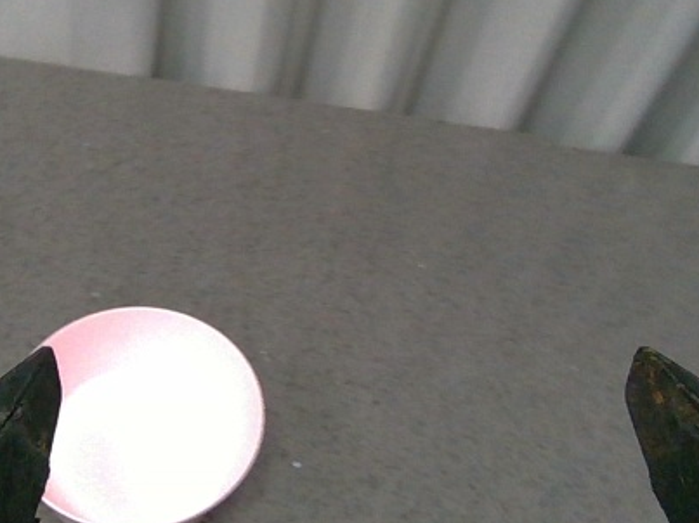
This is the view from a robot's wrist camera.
To face the bowl at (153, 419) head-on, the hand should translate 8 cm to the left and 22 cm down.
